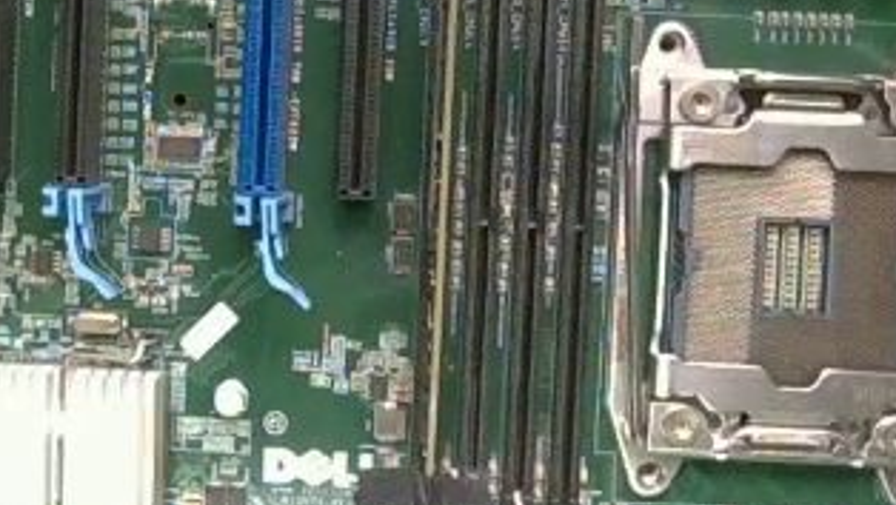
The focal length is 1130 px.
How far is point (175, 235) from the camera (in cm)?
25.1
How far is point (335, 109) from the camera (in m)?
0.25
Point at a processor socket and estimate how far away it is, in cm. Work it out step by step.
Position in the image: (791, 235)
Edges: (780, 459), (800, 77)
Size in pixels = √((800 - 780)² + (459 - 77)²) = 383 px
True size ≈ 8.2 cm
Depth = focal length × true size / size in pixels = 1130 × 8.2 / 383 = 24.2 cm
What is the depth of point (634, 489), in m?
0.25
